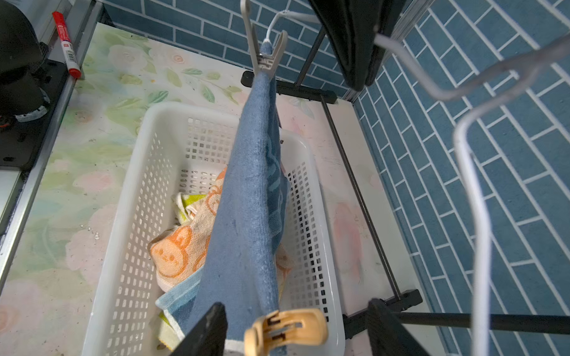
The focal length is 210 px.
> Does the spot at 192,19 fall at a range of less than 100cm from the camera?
yes
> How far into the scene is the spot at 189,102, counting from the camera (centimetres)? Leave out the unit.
47.8
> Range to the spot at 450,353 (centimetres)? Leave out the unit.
44.9
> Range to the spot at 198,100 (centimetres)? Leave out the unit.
49.3
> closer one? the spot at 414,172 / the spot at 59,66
spot at 59,66
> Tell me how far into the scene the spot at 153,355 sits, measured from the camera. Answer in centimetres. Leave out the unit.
25.6
